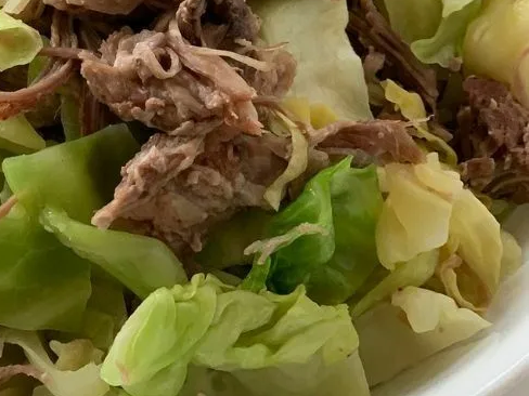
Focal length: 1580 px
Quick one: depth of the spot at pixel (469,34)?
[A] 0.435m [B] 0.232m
A

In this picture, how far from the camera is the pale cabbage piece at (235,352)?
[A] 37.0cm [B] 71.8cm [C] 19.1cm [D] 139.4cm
A

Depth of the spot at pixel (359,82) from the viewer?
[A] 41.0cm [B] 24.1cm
A

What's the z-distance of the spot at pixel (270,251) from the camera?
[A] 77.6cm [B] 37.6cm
B

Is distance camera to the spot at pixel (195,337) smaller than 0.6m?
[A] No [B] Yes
B

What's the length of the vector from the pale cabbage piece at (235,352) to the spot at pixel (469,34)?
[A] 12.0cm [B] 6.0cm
A

